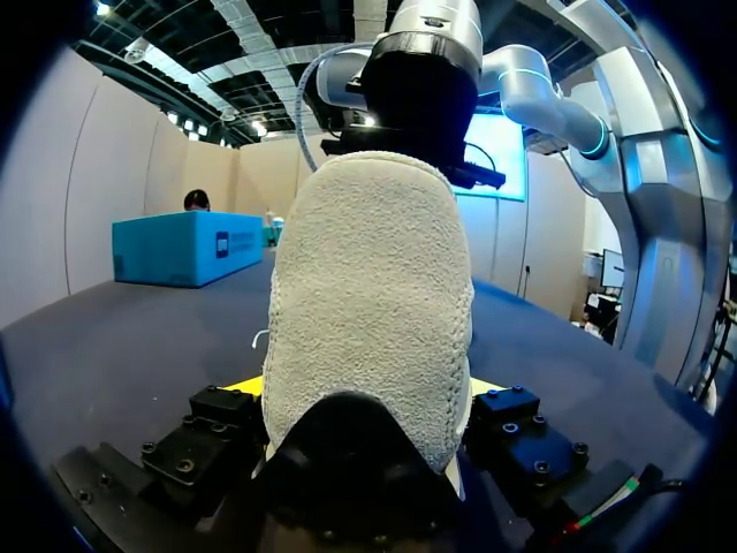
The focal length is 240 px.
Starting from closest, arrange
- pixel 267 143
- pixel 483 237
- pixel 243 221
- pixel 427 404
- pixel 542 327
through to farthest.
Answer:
pixel 427 404 → pixel 542 327 → pixel 243 221 → pixel 483 237 → pixel 267 143

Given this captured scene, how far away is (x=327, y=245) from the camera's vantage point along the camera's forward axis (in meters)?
0.074

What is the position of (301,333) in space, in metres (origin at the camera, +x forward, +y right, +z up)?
(0.071, -0.020, -0.016)

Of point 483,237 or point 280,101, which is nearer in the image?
point 483,237

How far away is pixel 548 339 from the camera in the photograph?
241 mm

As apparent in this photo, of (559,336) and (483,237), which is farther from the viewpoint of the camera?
(483,237)

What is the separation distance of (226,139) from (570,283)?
699.8cm

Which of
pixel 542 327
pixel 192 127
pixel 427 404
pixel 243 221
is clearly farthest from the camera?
pixel 192 127

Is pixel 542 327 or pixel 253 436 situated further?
pixel 542 327

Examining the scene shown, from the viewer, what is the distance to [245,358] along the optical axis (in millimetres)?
182

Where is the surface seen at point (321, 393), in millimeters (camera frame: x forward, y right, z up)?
(64, -13, -32)

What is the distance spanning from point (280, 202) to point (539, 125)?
8.110 ft

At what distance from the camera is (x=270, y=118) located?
443.7cm

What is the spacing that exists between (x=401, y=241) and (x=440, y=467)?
3.00 inches

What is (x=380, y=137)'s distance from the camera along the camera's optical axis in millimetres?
145

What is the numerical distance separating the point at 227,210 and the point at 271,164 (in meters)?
0.729

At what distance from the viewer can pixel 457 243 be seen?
0.249 ft

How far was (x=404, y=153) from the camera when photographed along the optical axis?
0.483ft

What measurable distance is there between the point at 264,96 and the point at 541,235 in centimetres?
549.7

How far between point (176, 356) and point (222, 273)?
343mm

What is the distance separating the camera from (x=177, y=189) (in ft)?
5.556

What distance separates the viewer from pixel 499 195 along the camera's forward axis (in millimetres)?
1414

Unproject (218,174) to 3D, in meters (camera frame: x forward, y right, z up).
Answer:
(2.161, -1.656, 1.199)
